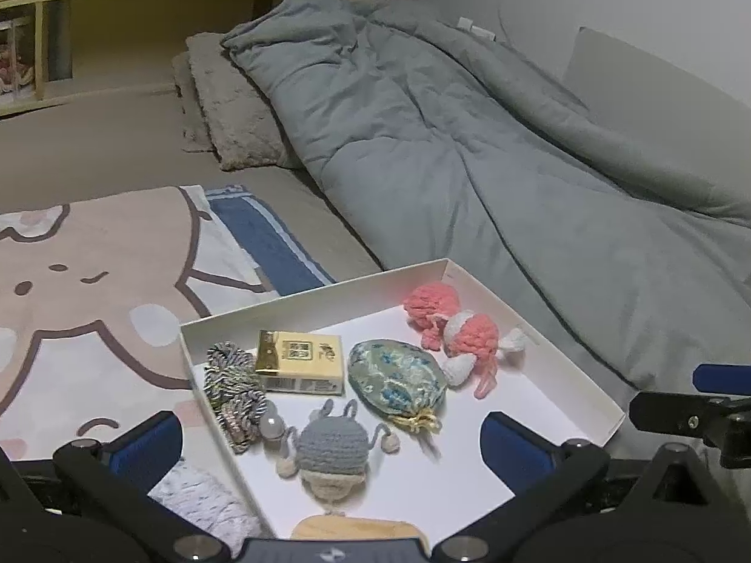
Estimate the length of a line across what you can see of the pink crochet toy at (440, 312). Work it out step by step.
Physical size: about 5.3 cm
Opposite edges: (413, 325), (459, 304)
Size in pixels = sqrt((459 - 413)^2 + (325 - 304)^2) = 51 px
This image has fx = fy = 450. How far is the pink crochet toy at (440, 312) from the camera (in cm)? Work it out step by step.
Depth = focal length * physical size / size in pixels = 450 * 5.3 / 51 = 46.8 cm
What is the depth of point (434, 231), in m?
0.538
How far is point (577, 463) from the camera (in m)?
0.082
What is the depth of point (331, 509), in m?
0.302
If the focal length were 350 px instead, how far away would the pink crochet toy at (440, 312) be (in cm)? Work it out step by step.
Depth = focal length * physical size / size in pixels = 350 * 5.3 / 51 = 36.4 cm
